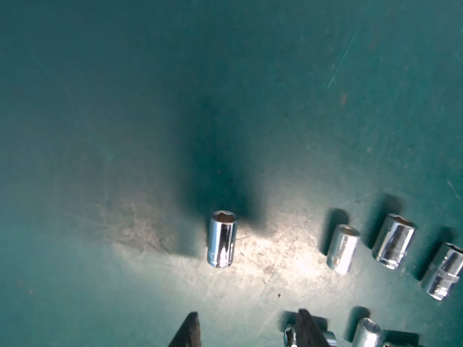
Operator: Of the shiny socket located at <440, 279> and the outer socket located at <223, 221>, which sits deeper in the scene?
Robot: shiny socket
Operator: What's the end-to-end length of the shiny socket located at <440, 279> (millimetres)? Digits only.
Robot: 27
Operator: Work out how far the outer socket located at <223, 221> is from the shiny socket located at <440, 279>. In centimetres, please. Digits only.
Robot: 11.2
